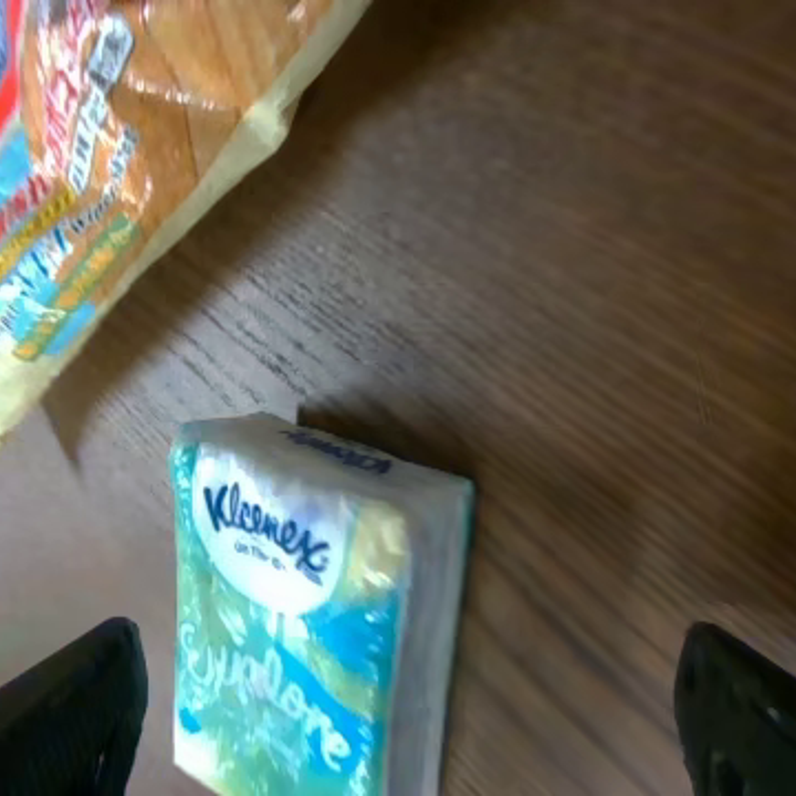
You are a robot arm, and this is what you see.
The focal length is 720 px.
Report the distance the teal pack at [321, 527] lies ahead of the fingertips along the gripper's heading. Roughly 0.026 m
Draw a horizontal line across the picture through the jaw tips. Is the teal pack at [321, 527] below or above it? Above
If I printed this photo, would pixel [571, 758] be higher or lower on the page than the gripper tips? Lower
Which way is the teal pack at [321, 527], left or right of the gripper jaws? Left
